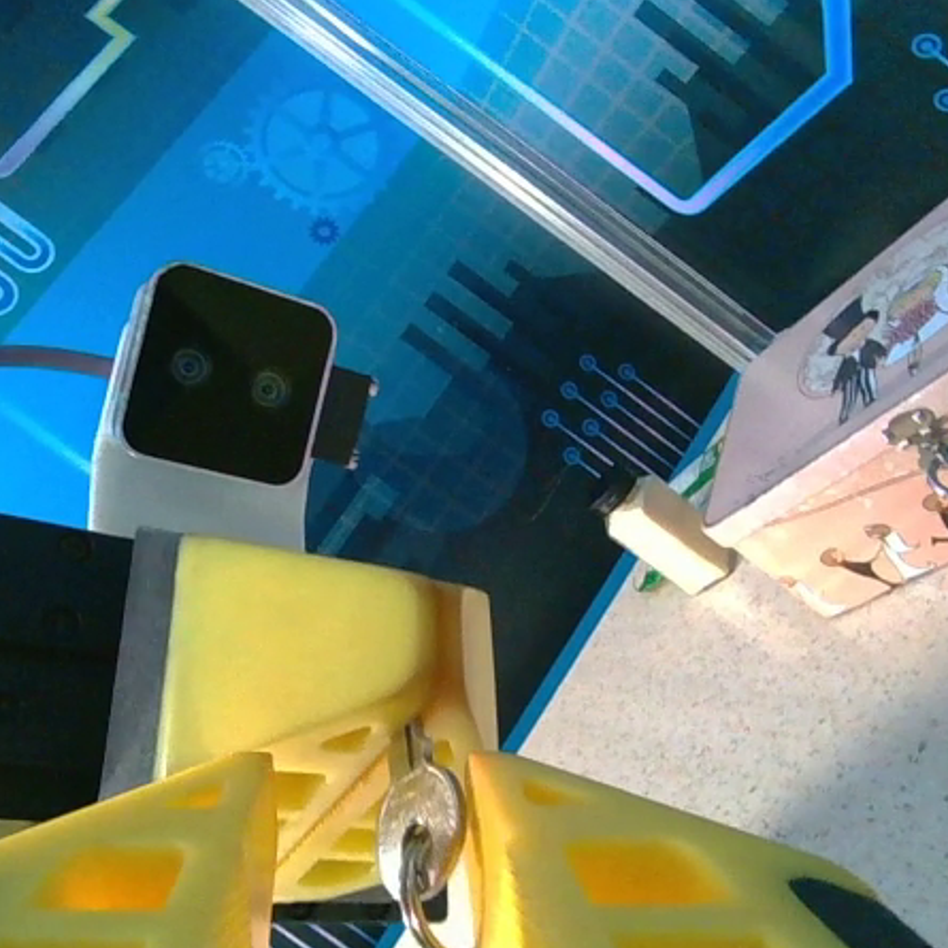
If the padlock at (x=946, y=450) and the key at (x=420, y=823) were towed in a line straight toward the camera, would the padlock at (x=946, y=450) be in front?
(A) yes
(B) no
(B)
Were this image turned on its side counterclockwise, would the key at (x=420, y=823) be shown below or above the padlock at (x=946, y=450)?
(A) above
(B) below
(B)
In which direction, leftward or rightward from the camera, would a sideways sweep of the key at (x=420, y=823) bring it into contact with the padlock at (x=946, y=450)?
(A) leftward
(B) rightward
(B)
